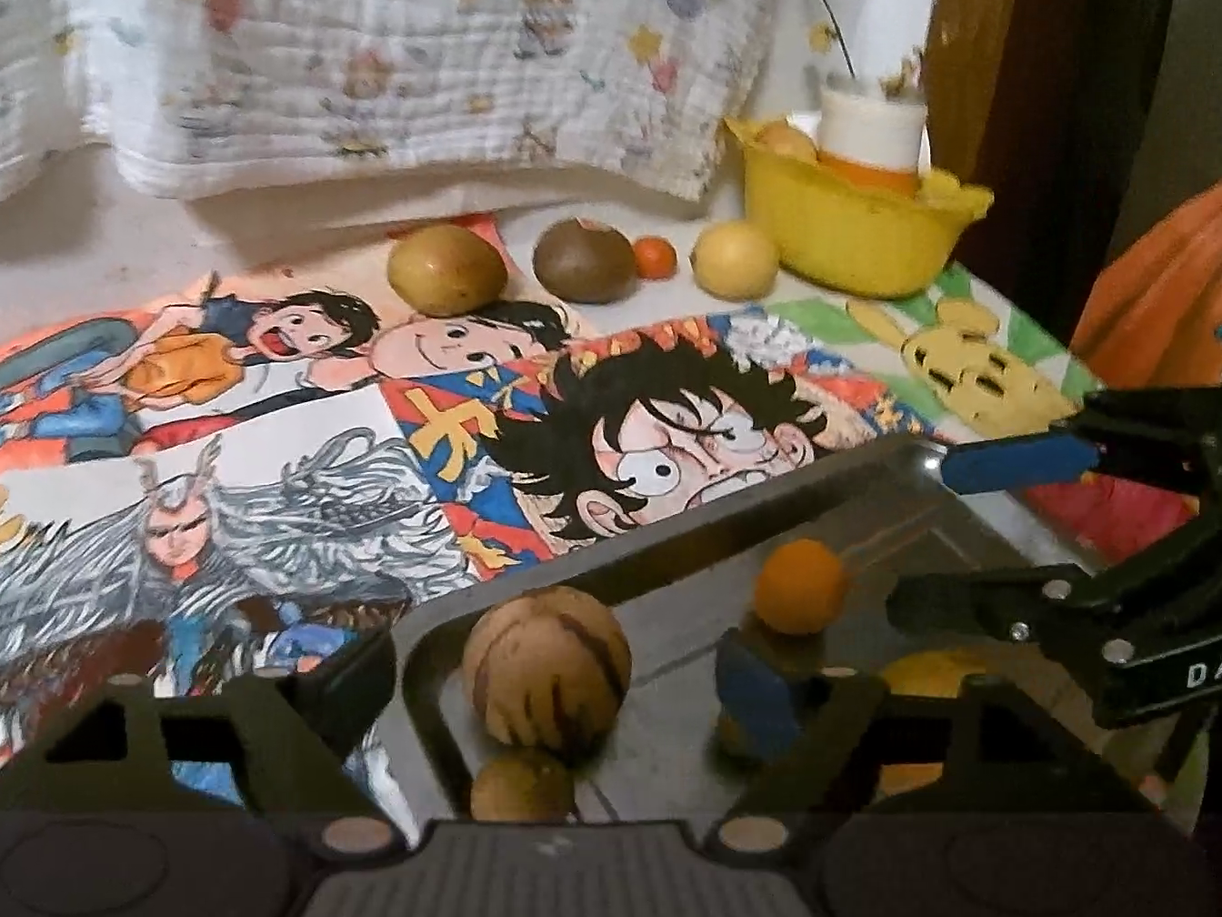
Input: Let me check the distance from the cloth at (233, 15) to the large brown fruit at (546, 660). Answer in a sentence.
Output: They're about 33.3 centimeters apart.
Input: Would the large brown fruit at (546, 660) make it through a 3 centimeters-wide passage? (Y/N)
Output: N.
Input: What's nearer the camera in this picture, the cloth at (233, 15) or the large brown fruit at (546, 660)? Answer in a sentence.
Output: The closer one is the large brown fruit.
